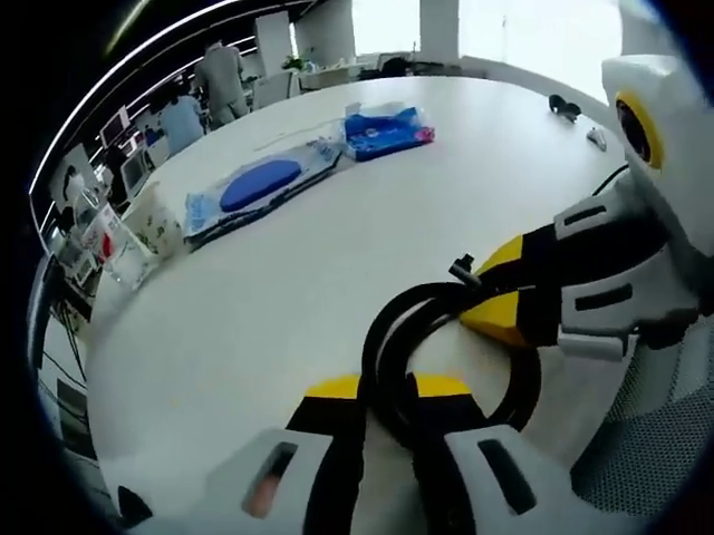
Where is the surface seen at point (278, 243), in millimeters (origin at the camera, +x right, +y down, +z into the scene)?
(-89, -28, 197)

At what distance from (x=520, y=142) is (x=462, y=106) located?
232 mm

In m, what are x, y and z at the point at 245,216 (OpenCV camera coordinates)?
(-0.140, -0.061, 0.216)

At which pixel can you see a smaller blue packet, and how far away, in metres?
[385, 125], 0.299 metres

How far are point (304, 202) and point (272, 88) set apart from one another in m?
1.78

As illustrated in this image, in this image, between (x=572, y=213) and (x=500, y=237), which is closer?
(x=572, y=213)

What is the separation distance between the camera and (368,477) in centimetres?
9.1

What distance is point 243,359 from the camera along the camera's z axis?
0.14 meters

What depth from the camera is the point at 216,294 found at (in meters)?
0.17

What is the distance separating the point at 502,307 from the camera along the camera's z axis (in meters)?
0.10

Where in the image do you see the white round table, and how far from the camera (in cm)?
(335, 234), 19.7 cm

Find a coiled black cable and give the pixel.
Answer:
(441,351)

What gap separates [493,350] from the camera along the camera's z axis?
0.13 meters

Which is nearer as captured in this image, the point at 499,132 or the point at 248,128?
the point at 499,132

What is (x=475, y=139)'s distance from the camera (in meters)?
0.31

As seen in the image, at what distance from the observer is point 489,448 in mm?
51

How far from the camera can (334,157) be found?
25.1cm

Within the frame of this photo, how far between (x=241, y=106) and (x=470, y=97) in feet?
7.81

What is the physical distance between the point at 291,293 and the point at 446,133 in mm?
343

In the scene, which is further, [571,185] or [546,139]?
[546,139]
